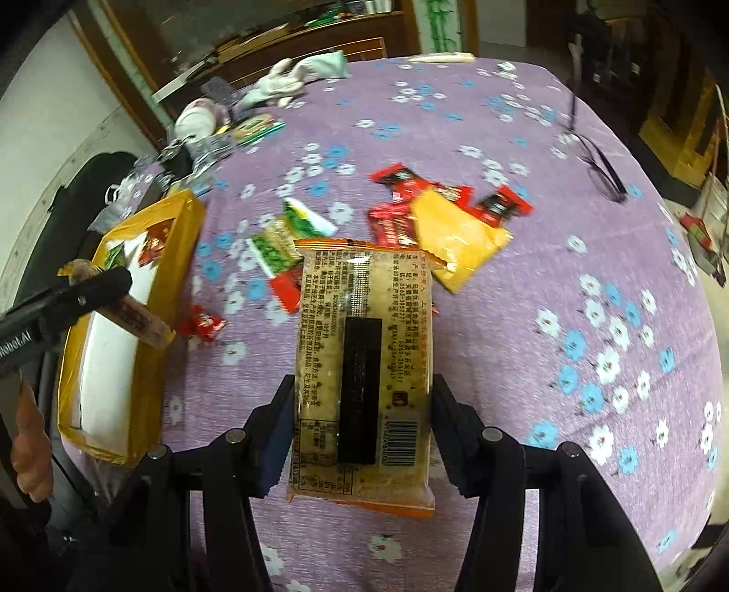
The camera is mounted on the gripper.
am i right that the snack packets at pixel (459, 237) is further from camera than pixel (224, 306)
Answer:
No
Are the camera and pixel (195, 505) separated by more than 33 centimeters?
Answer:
No
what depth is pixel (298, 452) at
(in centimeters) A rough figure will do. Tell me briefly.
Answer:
In camera coordinates, pixel (298, 452) has a depth of 10 centimeters.
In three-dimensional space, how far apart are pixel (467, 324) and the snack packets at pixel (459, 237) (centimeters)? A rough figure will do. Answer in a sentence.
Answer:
The segment joining pixel (467, 324) and the snack packets at pixel (459, 237) has a length of 6 centimeters.
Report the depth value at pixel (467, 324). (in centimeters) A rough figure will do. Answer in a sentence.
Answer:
From the viewpoint of this photo, pixel (467, 324) is 18 centimeters away.
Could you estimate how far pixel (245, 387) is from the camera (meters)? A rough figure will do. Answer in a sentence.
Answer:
Relative to the camera, pixel (245, 387) sits at a depth of 0.19 meters.
